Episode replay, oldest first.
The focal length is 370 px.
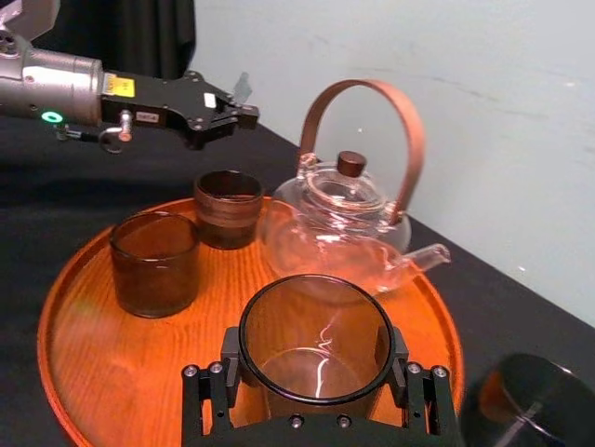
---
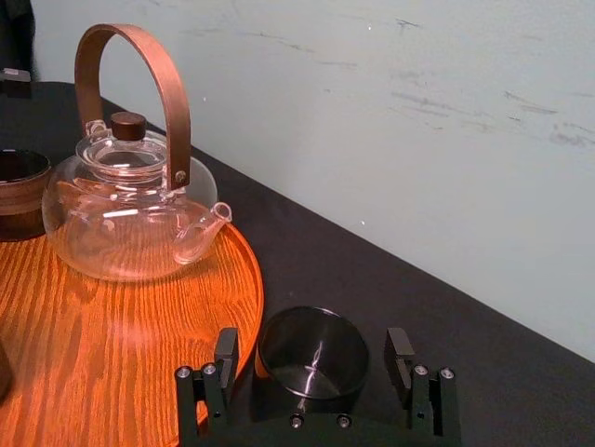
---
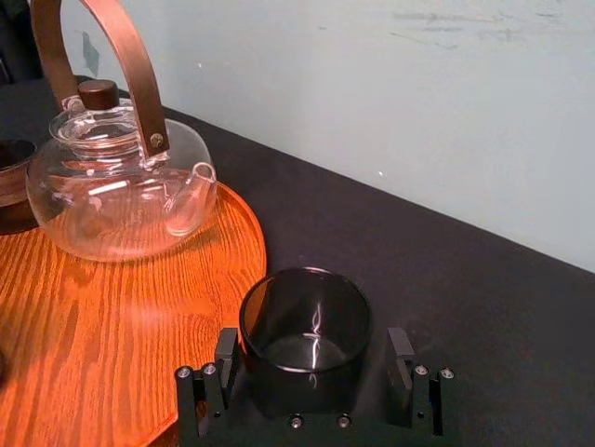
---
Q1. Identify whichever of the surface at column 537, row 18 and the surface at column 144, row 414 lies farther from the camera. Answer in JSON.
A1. {"answer": "surface at column 537, row 18"}

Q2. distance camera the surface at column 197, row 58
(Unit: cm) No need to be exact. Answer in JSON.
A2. {"answer_cm": 51}

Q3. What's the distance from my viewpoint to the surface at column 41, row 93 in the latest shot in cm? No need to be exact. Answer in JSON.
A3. {"answer_cm": 67}

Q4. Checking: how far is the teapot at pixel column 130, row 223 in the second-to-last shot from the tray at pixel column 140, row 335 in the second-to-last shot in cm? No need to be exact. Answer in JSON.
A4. {"answer_cm": 8}

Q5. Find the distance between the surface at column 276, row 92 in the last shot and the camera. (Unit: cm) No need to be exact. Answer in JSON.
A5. {"answer_cm": 44}

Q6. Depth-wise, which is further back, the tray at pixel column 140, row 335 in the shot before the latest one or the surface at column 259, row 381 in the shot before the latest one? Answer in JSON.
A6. {"answer": "tray at pixel column 140, row 335 in the shot before the latest one"}

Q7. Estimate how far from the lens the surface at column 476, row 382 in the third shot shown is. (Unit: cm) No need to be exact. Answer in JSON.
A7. {"answer_cm": 21}

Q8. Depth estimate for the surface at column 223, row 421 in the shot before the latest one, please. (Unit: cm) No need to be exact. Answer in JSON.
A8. {"answer_cm": 14}

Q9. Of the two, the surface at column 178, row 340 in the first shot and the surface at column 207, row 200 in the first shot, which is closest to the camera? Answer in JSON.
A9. {"answer": "surface at column 178, row 340 in the first shot"}

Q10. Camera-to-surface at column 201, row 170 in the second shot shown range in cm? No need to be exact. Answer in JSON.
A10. {"answer_cm": 33}

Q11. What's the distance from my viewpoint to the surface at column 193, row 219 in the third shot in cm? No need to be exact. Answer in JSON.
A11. {"answer_cm": 28}

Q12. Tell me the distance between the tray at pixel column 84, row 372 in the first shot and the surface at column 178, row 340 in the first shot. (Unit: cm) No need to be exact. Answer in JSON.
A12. {"answer_cm": 6}

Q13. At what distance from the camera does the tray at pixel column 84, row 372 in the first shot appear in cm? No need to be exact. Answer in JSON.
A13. {"answer_cm": 24}

